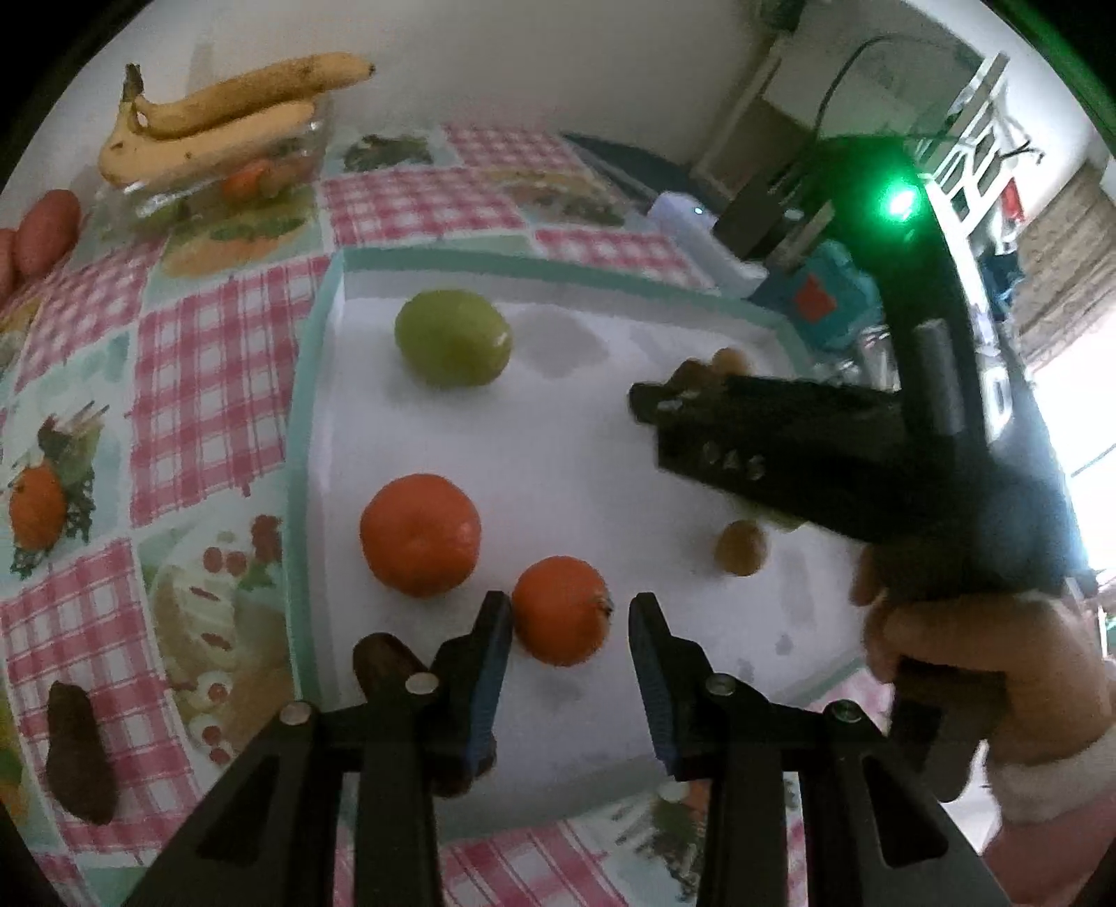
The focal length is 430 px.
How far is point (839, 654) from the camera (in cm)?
19.6
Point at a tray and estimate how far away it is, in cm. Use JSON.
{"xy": [548, 451], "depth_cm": 18.2}
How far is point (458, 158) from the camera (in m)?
0.280
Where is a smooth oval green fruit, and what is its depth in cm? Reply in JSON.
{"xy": [451, 335], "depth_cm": 15.2}
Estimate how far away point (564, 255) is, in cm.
24.0
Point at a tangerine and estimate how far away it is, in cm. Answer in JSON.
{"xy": [420, 530], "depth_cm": 11.9}
